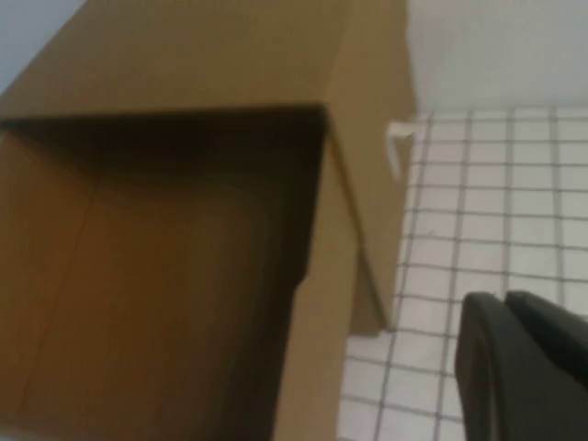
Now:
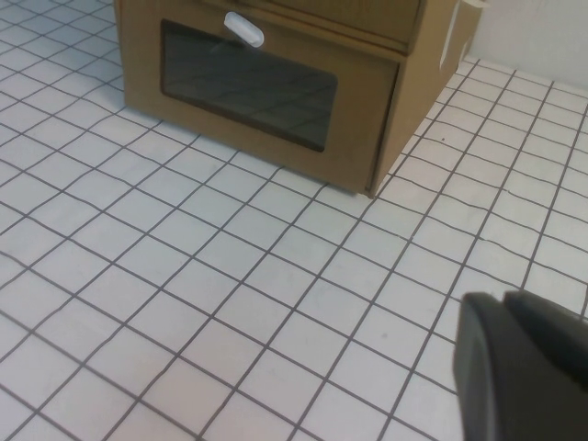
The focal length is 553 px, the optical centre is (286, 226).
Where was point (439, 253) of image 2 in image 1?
hidden
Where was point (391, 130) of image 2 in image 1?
[382, 289]
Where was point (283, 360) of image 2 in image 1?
out of view
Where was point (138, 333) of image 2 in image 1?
out of view
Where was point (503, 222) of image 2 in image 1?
hidden
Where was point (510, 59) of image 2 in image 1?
[461, 102]
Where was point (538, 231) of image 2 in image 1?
hidden
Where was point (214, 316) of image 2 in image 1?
out of view
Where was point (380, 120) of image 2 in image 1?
[369, 287]
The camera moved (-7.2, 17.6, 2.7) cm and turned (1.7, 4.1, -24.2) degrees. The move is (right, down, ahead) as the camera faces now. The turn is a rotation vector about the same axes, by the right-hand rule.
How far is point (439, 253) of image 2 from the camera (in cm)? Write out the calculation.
In image 1: hidden, so can't triangulate
Depth by eye ≈ 48.1 cm
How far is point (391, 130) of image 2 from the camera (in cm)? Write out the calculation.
In image 1: (382, 289)
Lens distortion: small
Without the rotation = (382, 289) rotated by (-1.7, -4.1, 24.2) degrees = (306, 330)
Disparity in y = 330 − 130 = 200 px
Pixels from centre = 330 − 226 = 104 px
Depth = (focal length × move down − pixels from centre × move ahead) ÷ disparity = (553 × 17.6 − 104 × 2.7) ÷ 200 = (9732.8 − 280.8) ÷ 200 = 9452 ÷ 200 = 47.3 cm
